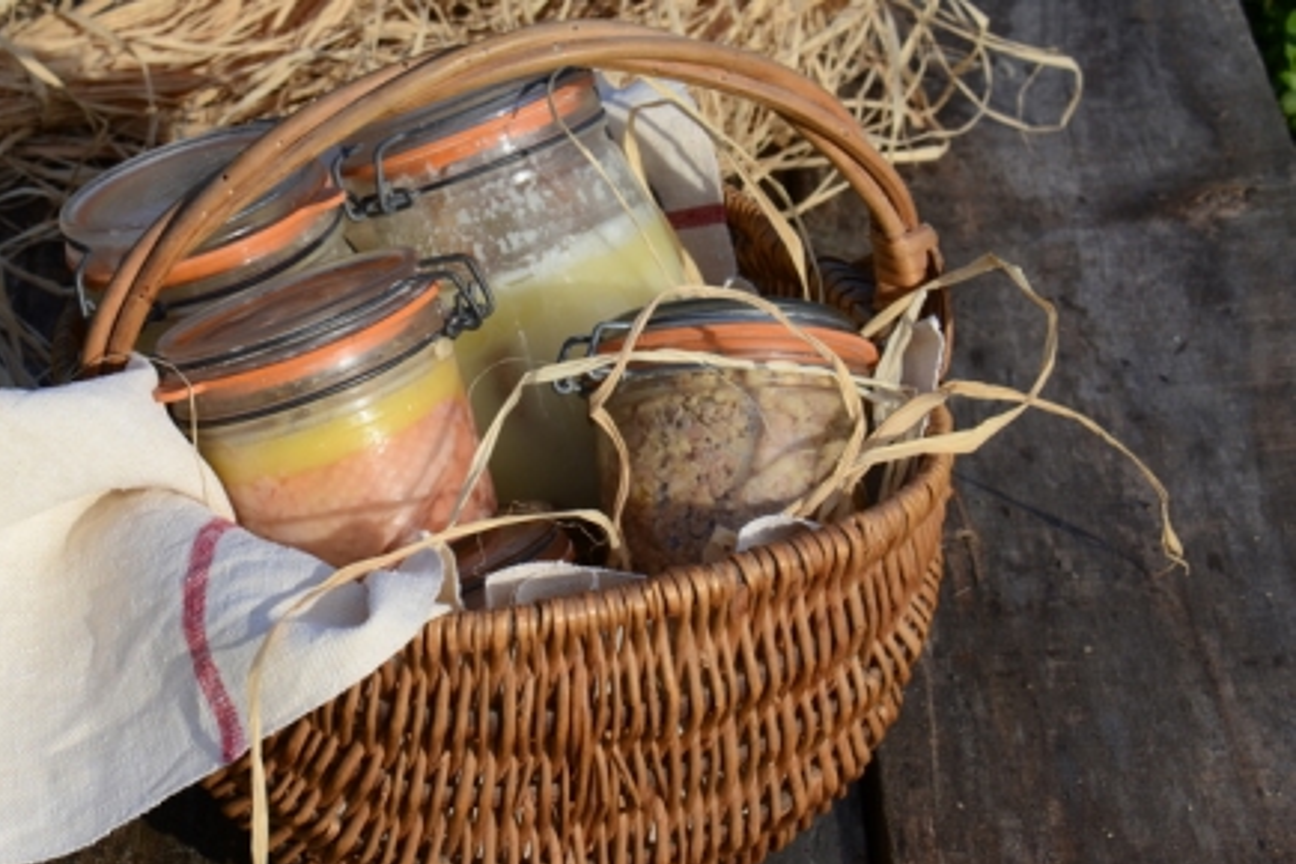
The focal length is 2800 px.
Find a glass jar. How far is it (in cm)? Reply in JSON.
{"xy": [522, 245], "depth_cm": 105.9}
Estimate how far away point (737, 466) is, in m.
0.982
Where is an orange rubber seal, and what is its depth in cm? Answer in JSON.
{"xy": [305, 359], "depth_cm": 95.5}
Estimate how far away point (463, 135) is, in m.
1.037
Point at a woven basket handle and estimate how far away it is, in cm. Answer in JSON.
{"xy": [487, 70], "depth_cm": 93.8}
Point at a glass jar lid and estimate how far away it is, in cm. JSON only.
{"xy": [305, 338], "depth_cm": 95.5}
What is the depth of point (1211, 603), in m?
1.118
